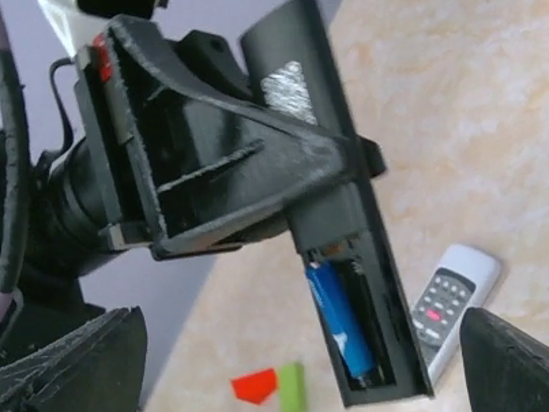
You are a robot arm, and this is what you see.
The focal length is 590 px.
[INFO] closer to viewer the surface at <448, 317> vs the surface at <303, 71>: surface at <303, 71>
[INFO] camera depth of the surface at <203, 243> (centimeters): 23.7
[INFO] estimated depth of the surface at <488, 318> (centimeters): 12.6
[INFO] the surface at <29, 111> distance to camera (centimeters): 69.6
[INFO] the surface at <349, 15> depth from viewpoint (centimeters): 83.2
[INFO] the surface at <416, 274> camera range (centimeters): 55.0
